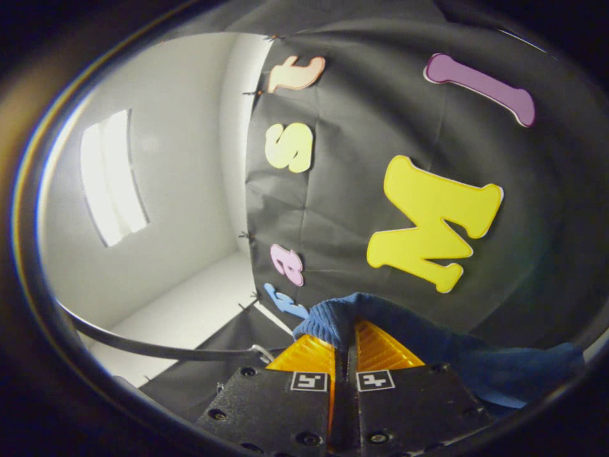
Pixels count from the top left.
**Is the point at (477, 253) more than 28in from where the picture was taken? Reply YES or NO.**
NO

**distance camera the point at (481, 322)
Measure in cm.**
35.0cm

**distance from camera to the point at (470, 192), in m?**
0.325m

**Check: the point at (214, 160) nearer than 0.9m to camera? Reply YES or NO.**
NO

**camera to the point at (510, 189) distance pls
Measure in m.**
0.253m

